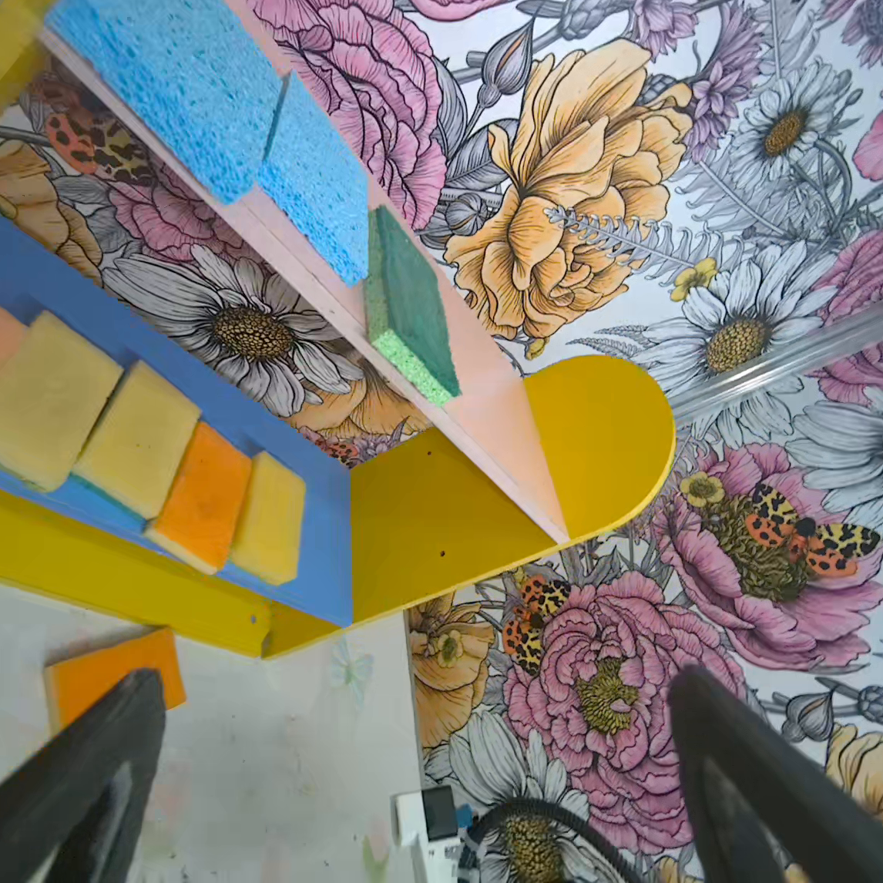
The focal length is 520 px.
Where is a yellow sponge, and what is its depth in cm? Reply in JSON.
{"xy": [266, 541], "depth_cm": 49.1}
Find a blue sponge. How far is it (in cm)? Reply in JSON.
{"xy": [148, 21], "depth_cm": 19.4}
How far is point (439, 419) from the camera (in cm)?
35.2
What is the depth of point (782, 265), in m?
0.732
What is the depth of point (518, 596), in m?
0.947
